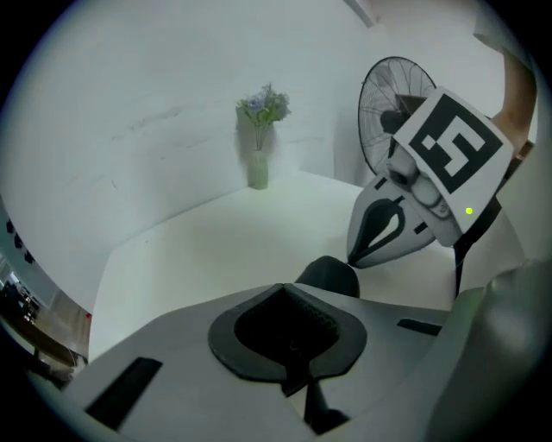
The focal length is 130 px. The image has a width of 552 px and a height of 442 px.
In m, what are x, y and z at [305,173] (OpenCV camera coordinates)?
(0.117, -0.200, 0.535)

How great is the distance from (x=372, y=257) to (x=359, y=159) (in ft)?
3.623

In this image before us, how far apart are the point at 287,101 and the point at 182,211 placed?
45.4cm

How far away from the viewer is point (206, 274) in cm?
18.7

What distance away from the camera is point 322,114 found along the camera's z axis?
51.9cm

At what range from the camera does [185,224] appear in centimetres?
30.1

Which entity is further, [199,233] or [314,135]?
[314,135]

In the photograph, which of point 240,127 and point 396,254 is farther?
point 240,127

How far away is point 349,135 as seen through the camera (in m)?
0.722

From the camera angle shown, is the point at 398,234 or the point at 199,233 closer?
the point at 398,234

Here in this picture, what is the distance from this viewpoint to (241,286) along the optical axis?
0.558 feet

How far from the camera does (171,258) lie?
0.212 meters

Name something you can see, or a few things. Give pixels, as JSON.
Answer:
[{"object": "fan", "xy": [384, 112]}]

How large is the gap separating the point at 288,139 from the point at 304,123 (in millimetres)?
118

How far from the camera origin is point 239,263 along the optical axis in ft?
0.664

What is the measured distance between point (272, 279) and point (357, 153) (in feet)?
3.636

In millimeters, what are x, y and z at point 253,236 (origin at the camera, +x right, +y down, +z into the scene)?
(-50, 34, 253)

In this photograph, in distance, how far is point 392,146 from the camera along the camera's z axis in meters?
0.639
